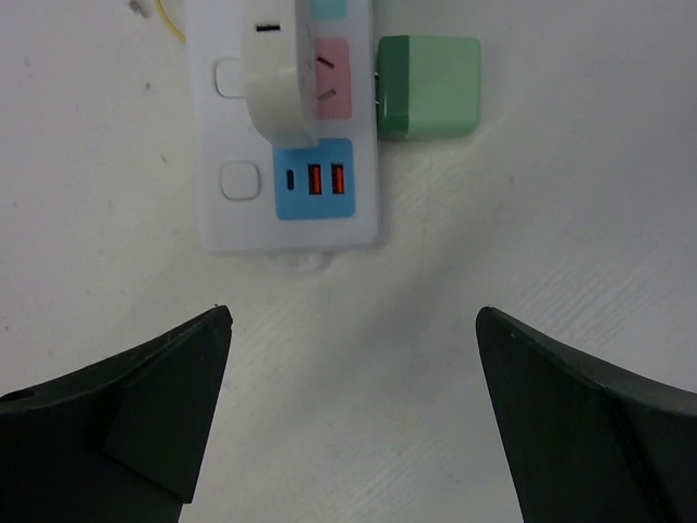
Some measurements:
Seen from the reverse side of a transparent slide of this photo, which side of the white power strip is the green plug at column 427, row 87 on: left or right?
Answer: left
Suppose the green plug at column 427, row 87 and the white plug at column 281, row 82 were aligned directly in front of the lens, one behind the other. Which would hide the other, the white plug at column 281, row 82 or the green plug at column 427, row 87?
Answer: the white plug
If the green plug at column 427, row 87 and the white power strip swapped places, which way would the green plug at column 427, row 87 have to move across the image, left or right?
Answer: left
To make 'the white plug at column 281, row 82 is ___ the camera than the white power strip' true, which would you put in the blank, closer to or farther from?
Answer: closer to
